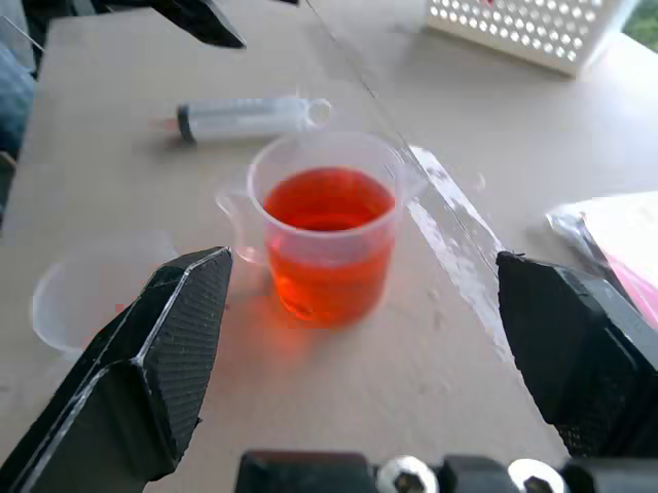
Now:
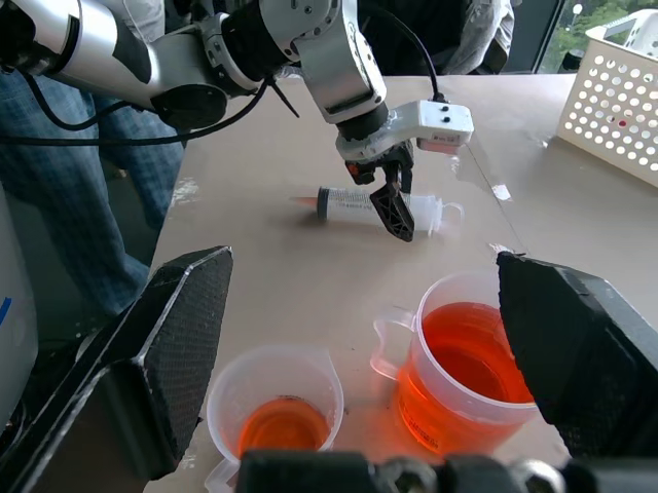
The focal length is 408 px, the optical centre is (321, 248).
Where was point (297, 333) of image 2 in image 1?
[170, 248]
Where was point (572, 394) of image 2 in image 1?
on the gripper
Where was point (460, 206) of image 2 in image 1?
[327, 102]
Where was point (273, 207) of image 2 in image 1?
[138, 138]
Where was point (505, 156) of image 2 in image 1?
[376, 51]
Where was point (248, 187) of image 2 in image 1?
[109, 123]
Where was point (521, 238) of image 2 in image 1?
[394, 121]
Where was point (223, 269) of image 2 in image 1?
on the gripper
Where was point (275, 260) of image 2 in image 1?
[143, 187]
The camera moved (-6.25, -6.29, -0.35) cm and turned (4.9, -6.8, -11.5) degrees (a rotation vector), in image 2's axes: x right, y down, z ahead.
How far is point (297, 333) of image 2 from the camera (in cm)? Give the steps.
In image 1: (170, 248)
Lens distortion: small
Without the rotation = (170, 248) rotated by (-4.9, 6.8, 11.5) degrees = (222, 258)
Disparity in x = 222 - 297 = -75 px
Pixels from centre = 222 - 321 = -99 px
Depth = (focal length * move right - pixels from centre * move ahead) / disparity = (408 * (-6.25) - (-99) * (-0.35)) / (-75) = (-2550 - 34.65) / (-75) = -2584.65 / (-75) = 34.5 cm
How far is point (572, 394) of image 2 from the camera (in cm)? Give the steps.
In image 1: it moves with the camera, so can't triangulate
Estimated depth ≈ 7.2 cm
